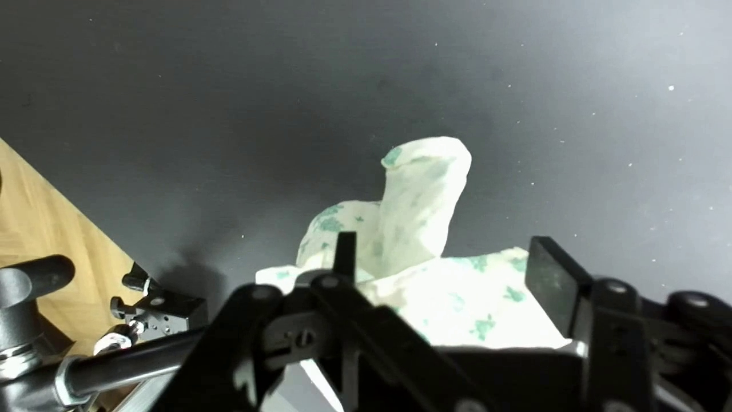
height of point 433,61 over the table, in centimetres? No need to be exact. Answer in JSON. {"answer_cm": 0}
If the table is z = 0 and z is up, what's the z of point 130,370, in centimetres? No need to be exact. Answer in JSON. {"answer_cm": 20}
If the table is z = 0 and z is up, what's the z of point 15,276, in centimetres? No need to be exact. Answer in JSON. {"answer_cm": 22}
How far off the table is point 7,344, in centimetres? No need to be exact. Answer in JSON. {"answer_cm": 22}
